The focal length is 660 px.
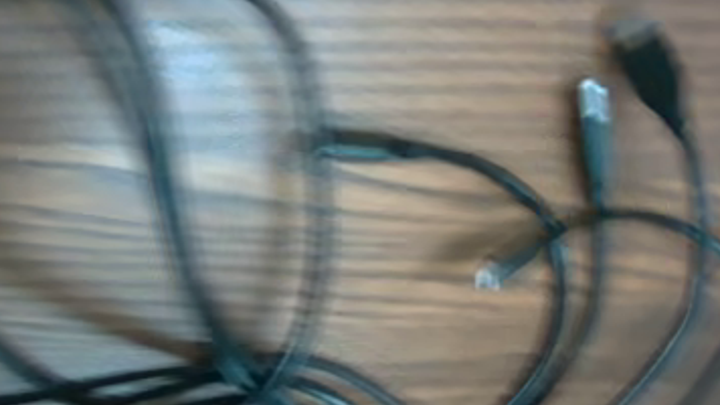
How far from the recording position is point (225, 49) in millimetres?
200

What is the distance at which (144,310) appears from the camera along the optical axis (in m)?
0.20

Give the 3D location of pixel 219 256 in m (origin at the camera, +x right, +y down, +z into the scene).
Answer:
(-0.046, 0.017, 0.209)

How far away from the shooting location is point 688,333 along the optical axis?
0.30 meters

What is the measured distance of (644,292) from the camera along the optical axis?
0.29 m

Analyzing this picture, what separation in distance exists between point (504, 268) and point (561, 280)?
28 millimetres

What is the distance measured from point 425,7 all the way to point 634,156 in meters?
0.11

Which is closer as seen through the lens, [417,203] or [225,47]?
[225,47]

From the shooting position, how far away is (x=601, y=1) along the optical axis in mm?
254

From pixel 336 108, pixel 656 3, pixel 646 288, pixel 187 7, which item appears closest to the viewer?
pixel 187 7

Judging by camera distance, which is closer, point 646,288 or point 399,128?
point 399,128

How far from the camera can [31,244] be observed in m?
0.18

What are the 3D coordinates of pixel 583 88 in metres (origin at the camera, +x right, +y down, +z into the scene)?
(0.081, -0.041, 0.257)

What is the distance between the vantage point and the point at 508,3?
238 mm

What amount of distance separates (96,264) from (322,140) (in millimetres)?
82

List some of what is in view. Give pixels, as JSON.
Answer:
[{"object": "cables", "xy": [298, 256]}]

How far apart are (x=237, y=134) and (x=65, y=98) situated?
0.05 m

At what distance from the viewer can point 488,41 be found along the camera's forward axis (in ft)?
0.78
